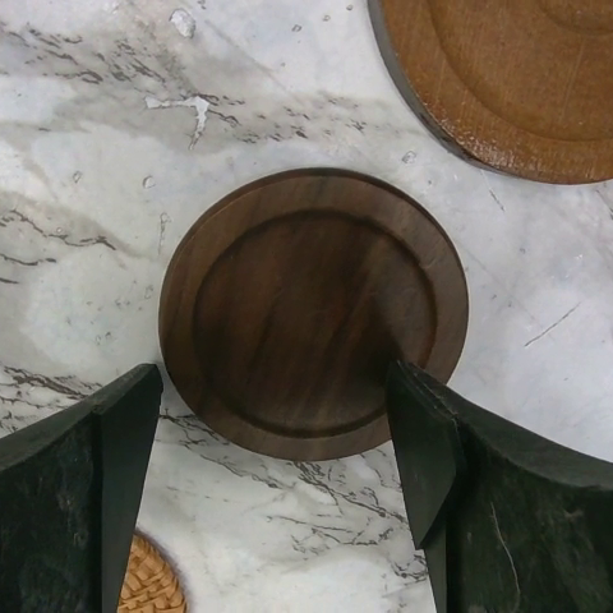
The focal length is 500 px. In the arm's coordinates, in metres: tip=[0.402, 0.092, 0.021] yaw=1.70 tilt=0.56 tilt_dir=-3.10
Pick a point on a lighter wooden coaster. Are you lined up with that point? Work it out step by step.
Lighter wooden coaster: pixel (548, 77)
Going straight down, the gripper lands at: (271, 370)
Gap right in the picture ≈ 0.069 m
Gap up in the picture ≈ 0.080 m
Picture right, in the arm's axes = (cos(yaw), sin(yaw)) = (cos(1.70), sin(1.70)) = (-0.129, 0.992)
Picture up, in the arm's axes = (-sin(yaw), cos(yaw)) = (-0.992, -0.129)
Move = gap right * picture right + gap up * picture up = 0.069 * (-0.129, 0.992) + 0.080 * (-0.992, -0.129) = (-0.088, 0.058) m
New position = tip + move = (0.402, 0.092) + (-0.088, 0.058) = (0.314, 0.150) m
Length of the move = sqrt((-0.088)^2 + 0.058^2) = 0.105 m
Lined up (within 0.02 m)? 0.105 >= 0.02, so no
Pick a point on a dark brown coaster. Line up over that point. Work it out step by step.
Dark brown coaster: pixel (313, 312)
Going straight down, the gripper lands at: (271, 370)
Gap right in the picture ≈ 0.012 m
Gap up in the picture ≈ 0.018 m
Picture right, in the arm's axes = (cos(yaw), sin(yaw)) = (cos(1.70), sin(1.70)) = (-0.129, 0.992)
Picture up, in the arm's axes = (-sin(yaw), cos(yaw)) = (-0.992, -0.129)
Move = gap right * picture right + gap up * picture up = 0.012 * (-0.129, 0.992) + 0.018 * (-0.992, -0.129) = (-0.019, 0.010) m
New position = tip + move = (0.402, 0.092) + (-0.019, 0.010) = (0.383, 0.102) m
Length of the move = sqrt((-0.019)^2 + 0.010^2) = 0.021 m
Lined up to begin with (within 0.02 m)? 0.021 >= 0.02, so no
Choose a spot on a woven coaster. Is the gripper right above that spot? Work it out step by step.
Woven coaster: pixel (146, 581)
Going straight down, the gripper lands at: (271, 370)
Gap right in the picture ≈ -0.045 m
Gap up in the picture ≈ -0.081 m
Picture right, in the arm's axes = (cos(yaw), sin(yaw)) = (cos(1.70), sin(1.70)) = (-0.129, 0.992)
Picture up, in the arm's axes = (-sin(yaw), cos(yaw)) = (-0.992, -0.129)
Move = gap right * picture right + gap up * picture up = -0.045 * (-0.129, 0.992) + (-0.081) * (-0.992, -0.129) = (0.086, -0.034) m
New position = tip + move = (0.402, 0.092) + (0.086, -0.034) = (0.488, 0.058) m
Length of the move = sqrt(0.086^2 + (-0.034)^2) = 0.092 m
Lined up (within 0.02 m)? 0.092 >= 0.02, so no
